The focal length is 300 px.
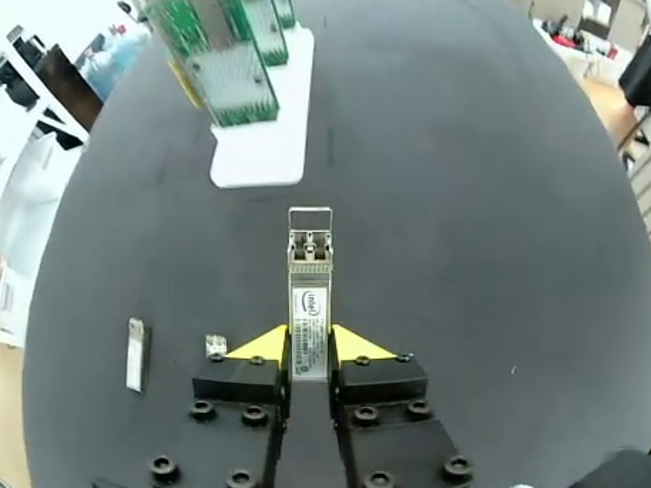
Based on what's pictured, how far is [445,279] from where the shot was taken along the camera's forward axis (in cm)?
19.2

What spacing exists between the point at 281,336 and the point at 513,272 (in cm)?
17.0

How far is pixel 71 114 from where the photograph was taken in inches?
43.88

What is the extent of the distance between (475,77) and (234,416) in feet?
1.133

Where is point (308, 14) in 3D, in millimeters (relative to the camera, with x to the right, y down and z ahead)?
(-20, -329, 340)

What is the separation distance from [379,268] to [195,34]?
0.195 metres

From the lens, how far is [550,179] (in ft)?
0.672

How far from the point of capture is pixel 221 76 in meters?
0.171

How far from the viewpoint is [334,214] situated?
0.220 meters

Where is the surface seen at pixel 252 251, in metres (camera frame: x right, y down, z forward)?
(-0.053, 0.006, 0.217)

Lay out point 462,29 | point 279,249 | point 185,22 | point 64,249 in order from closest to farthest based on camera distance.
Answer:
point 185,22, point 279,249, point 64,249, point 462,29

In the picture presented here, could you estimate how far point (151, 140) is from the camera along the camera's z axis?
0.281 metres

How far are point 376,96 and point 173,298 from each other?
0.836 ft

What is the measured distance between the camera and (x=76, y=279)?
0.741 ft

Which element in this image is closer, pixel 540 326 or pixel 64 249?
pixel 540 326

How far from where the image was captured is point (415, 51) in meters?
0.280

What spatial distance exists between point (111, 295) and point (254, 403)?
22.1 cm

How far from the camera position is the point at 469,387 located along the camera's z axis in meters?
0.162

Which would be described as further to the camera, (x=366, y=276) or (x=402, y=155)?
(x=402, y=155)

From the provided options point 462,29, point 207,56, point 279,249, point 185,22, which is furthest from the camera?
point 462,29

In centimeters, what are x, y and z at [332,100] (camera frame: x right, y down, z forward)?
(0.8, -13.7, 26.4)

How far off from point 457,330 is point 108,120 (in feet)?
1.554

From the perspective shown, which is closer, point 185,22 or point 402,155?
point 185,22
